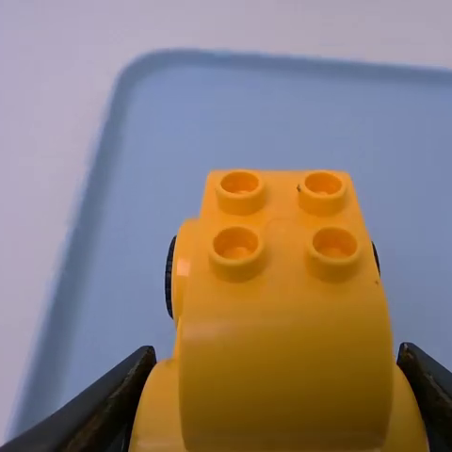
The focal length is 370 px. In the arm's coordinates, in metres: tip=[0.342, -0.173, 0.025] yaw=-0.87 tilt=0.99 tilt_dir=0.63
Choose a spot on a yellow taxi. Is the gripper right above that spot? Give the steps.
Yellow taxi: at (284, 330)
Going straight down, the gripper lands at: (278, 365)
Error right in the picture ~ -0.003 m
Error up in the picture ~ -0.002 m
Picture right, in the arm's axes = (cos(yaw), sin(yaw)) = (cos(-0.87), sin(-0.87)) = (0.645, -0.764)
Picture up, in the arm's axes = (-sin(yaw), cos(yaw)) = (0.764, 0.645)
Move = error right * picture right + error up * picture up = -0.003 * (0.645, -0.764) + (-0.002) * (0.764, 0.645) = (-0.003, 0.001) m
Target = tip + move = (0.342, -0.173) + (-0.003, 0.001) = (0.339, -0.172) m
Distance to move = sqrt((-0.003)**2 + 0.001**2) = 0.003 m
Lined up (within 0.02 m)? 0.003 < 0.02, so yes
